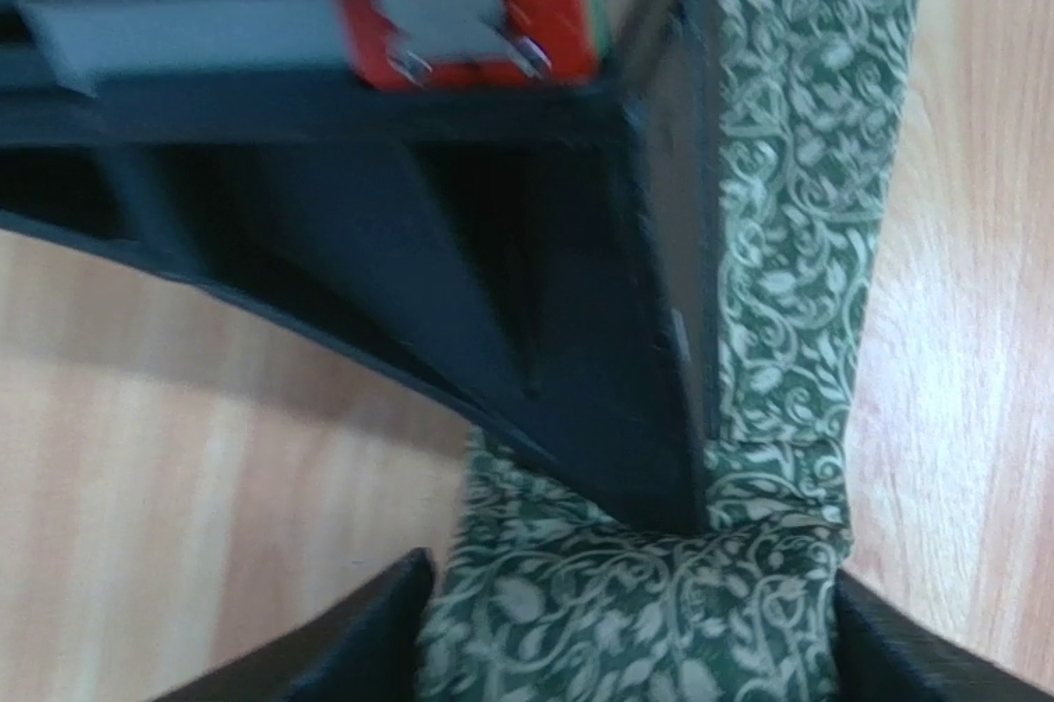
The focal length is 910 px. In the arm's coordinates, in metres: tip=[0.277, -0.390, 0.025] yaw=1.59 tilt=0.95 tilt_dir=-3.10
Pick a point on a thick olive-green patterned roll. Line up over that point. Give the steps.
Thick olive-green patterned roll: at (624, 683)
Spot straight below the gripper: (616, 581)
Error right in the picture ≈ 0.002 m
Error up in the picture ≈ -0.011 m
Picture right, in the arm's axes = (cos(yaw), sin(yaw)) = (cos(1.59), sin(1.59)) = (-0.019, 1.000)
Picture up, in the arm's axes = (-sin(yaw), cos(yaw)) = (-1.000, -0.019)
Move = error right × picture right + error up × picture up = 0.002 × (-0.019, 1.000) + (-0.011) × (-1.000, -0.019) = (0.011, 0.002) m
New position = tip + move = (0.277, -0.390) + (0.011, 0.002) = (0.288, -0.388) m
Length of the move = √(0.011² + 0.002²) = 0.011 m
Lined up before the move (within 0.02 m)? 0.011 < 0.02, so yes
